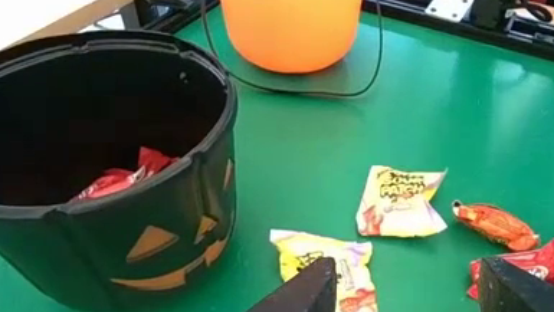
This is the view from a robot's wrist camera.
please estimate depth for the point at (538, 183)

41.2 centimetres

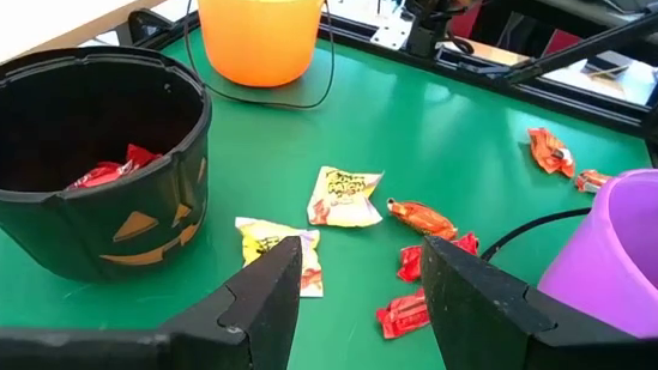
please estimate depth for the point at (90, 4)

59.7 centimetres

